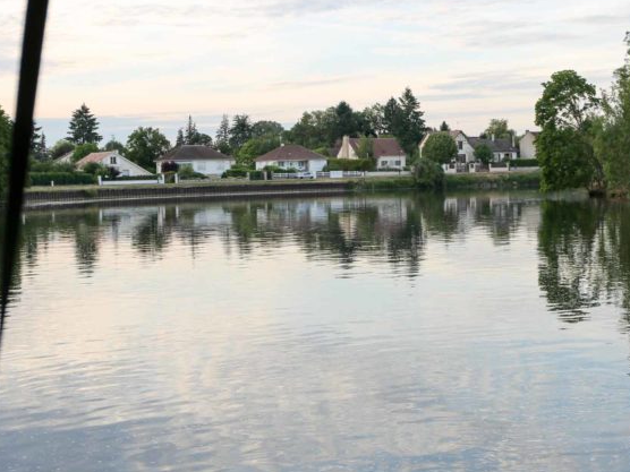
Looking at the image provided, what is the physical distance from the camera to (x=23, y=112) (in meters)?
1.41

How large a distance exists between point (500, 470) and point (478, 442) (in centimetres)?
91

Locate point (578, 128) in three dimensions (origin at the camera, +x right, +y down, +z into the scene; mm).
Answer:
(20646, -8430, 74664)

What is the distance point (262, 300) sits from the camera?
2161 cm

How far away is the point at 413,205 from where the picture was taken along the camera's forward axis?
223ft

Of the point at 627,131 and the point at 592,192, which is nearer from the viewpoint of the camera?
the point at 627,131

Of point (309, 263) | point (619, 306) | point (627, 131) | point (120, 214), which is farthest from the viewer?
point (120, 214)

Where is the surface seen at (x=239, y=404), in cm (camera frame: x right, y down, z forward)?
(-93, 212, 1249)

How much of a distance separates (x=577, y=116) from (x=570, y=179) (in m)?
5.08

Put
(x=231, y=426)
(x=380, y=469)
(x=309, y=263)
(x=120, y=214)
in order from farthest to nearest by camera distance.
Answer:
(x=120, y=214)
(x=309, y=263)
(x=231, y=426)
(x=380, y=469)

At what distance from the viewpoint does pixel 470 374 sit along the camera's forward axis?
13.5 m

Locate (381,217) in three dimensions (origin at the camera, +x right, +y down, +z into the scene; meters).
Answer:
(3.66, -1.00, 53.59)

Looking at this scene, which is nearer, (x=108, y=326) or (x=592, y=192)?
(x=108, y=326)

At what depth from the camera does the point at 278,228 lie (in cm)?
4737

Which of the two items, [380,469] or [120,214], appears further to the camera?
[120,214]

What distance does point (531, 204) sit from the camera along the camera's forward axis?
64161mm

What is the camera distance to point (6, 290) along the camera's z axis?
1539mm

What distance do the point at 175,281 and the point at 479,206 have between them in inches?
1596

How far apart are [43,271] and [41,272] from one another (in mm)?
333

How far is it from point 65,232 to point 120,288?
24.0 metres

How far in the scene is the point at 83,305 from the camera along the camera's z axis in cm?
2203

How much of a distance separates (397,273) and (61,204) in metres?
60.4

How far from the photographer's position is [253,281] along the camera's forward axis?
2527 cm
